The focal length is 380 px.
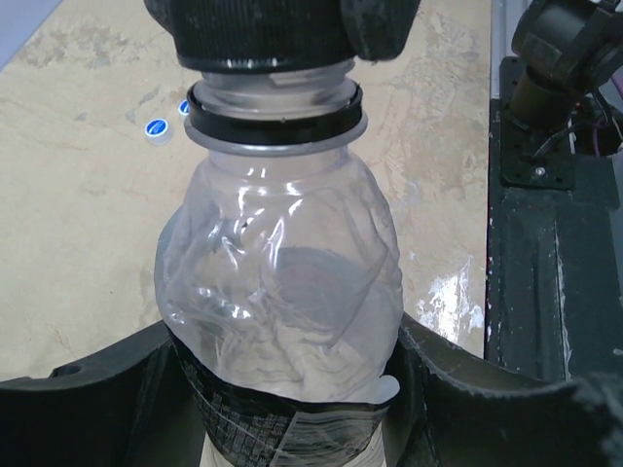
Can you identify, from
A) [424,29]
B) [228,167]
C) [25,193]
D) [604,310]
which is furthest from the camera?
[424,29]

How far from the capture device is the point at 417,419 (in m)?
0.076

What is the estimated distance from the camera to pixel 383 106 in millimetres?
471

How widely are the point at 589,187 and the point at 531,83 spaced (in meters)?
0.122

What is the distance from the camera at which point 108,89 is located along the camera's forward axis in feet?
1.727

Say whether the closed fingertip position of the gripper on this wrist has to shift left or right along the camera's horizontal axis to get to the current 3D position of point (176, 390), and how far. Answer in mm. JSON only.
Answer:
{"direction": "left", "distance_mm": 26}

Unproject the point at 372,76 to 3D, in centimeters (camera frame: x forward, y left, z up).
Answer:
(49.9, -7.2, 21.1)

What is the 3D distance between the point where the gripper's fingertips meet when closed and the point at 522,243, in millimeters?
301

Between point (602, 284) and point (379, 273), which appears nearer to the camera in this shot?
point (379, 273)

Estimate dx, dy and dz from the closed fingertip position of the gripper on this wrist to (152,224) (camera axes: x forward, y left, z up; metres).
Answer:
(0.267, 0.173, 0.038)

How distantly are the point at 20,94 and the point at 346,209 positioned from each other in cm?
66.0

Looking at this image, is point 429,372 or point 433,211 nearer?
point 429,372

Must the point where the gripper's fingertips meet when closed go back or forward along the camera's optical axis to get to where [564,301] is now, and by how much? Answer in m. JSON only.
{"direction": "forward", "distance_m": 0.187}

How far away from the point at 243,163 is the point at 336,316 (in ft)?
0.111

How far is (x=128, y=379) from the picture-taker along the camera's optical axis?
6.8 cm

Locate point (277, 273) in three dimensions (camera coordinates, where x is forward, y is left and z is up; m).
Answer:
(0.070, 0.007, -0.007)

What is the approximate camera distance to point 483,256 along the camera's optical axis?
1.207 ft

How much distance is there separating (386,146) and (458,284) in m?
0.180

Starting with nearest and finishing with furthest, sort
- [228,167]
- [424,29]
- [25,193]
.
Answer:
[228,167], [25,193], [424,29]

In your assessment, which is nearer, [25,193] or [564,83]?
[564,83]

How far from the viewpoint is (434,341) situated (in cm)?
9.6

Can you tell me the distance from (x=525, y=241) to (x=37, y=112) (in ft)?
2.071

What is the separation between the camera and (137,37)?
57.8cm

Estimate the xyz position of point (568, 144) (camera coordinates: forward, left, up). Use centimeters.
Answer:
(41.0, -27.4, 10.1)

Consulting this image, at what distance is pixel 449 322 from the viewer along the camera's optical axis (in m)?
0.341

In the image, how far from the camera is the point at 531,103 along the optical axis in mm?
394

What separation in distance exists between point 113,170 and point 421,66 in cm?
41.4
